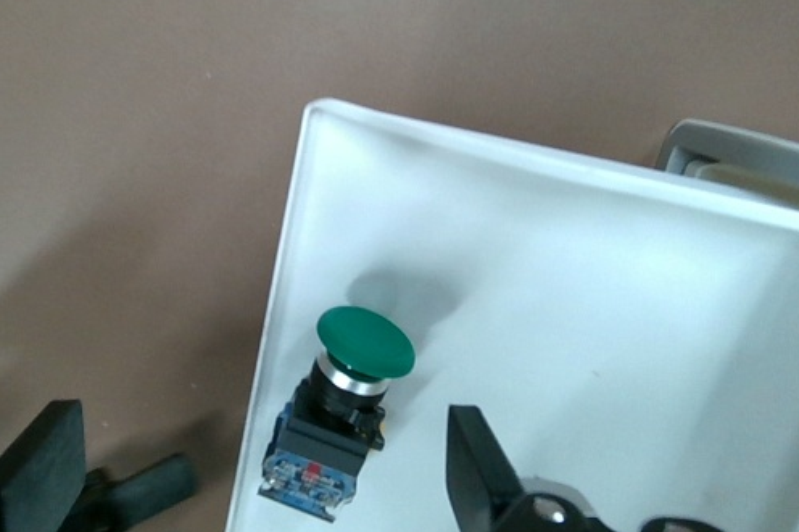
Query: The green button at (x=340, y=410) is to the right of the end effector, true?
Result: yes
